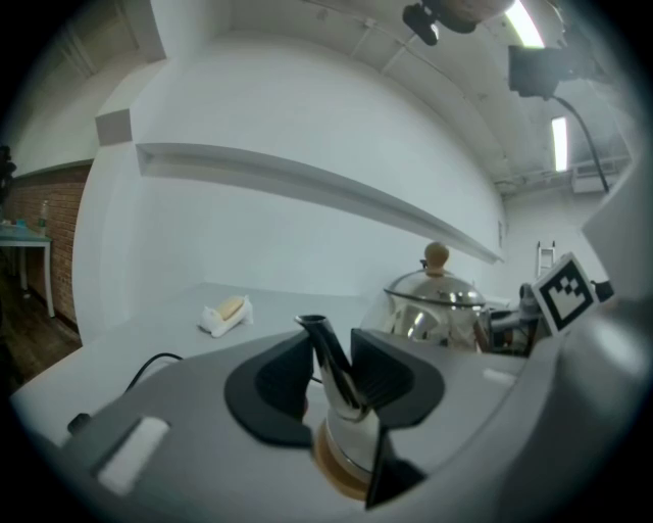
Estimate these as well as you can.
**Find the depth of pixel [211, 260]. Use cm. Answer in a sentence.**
From where the picture was taken, pixel [211, 260] is about 74.4 centimeters away.

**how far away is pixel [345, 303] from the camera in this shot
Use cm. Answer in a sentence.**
Looking through the camera, pixel [345, 303] is about 84.0 centimeters away.

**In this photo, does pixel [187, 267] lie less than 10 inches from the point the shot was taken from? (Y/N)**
N

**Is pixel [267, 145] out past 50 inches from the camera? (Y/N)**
N

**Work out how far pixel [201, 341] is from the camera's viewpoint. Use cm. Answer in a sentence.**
The distance from the camera to pixel [201, 341] is 27.9 centimeters.

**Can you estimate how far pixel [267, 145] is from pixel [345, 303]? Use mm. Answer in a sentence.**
From pixel [345, 303] to pixel [267, 145] it is 961 millimeters.

